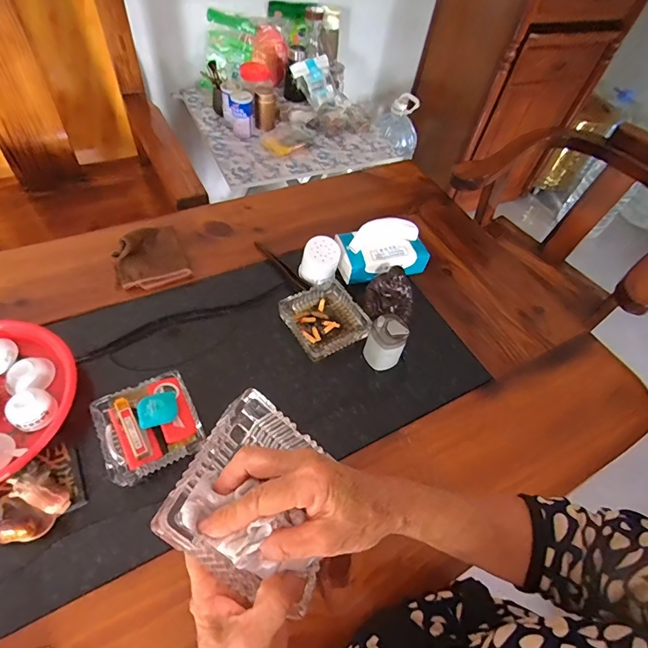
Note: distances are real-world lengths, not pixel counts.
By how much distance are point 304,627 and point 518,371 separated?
1.586 ft

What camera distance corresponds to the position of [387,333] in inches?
24.00

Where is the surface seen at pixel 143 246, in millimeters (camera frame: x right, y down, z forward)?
(-323, -139, 721)

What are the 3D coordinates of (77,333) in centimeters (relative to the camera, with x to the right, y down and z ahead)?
(-38.0, 1.4, 62.3)

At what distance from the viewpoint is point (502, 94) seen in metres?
1.517

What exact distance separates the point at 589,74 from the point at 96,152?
170.4 cm

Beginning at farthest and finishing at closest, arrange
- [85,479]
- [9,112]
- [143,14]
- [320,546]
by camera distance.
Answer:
[143,14] > [9,112] > [85,479] > [320,546]

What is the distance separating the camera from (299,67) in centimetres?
133.1

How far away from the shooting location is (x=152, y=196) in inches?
56.14

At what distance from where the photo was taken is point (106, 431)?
1.741 feet

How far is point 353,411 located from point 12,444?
458 mm

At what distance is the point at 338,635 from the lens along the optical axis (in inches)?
17.85

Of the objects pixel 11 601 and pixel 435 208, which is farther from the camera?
pixel 435 208

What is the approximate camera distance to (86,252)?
77.8 cm

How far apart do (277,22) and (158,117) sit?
0.585m

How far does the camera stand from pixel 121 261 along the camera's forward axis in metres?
0.701

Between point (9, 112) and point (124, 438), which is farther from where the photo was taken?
point (9, 112)

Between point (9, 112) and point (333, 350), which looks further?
point (9, 112)

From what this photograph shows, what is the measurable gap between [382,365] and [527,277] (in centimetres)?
39.2

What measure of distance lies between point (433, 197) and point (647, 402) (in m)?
0.563

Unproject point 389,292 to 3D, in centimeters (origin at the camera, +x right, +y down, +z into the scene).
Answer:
(11.0, -5.3, 68.1)

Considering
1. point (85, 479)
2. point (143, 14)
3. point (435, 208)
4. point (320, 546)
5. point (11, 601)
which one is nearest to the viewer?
point (320, 546)

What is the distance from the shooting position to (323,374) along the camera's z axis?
64.8 centimetres
